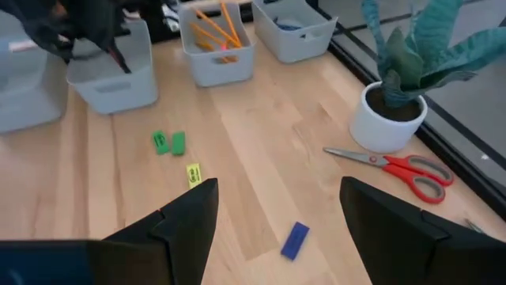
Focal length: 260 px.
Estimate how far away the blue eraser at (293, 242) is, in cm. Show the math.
Physical size: about 4.5 cm
Edge pixels: (287, 256), (302, 225)
Size in pixels = sqrt((302 - 287)^2 + (256 - 225)^2) = 34 px
Depth = focal length * physical size / size in pixels = 260 * 4.5 / 34 = 34.4 cm
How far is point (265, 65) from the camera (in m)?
0.569
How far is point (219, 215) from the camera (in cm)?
35.9
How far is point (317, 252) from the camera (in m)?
0.326
